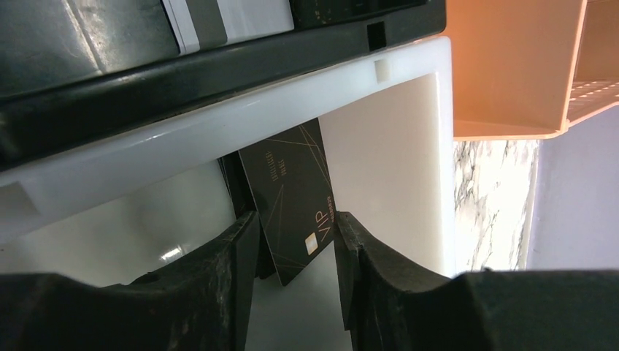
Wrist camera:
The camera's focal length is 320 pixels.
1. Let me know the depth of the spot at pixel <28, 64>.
It's 10.4 cm away.
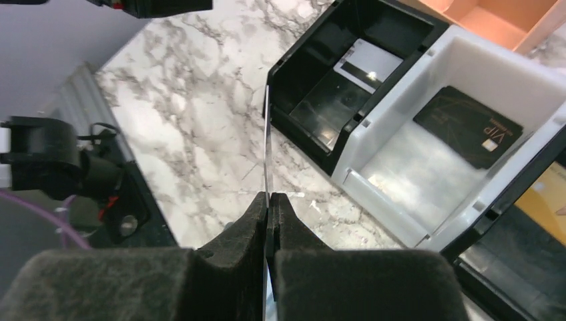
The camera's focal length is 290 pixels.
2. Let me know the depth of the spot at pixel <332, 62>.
It's 37.6 cm away.
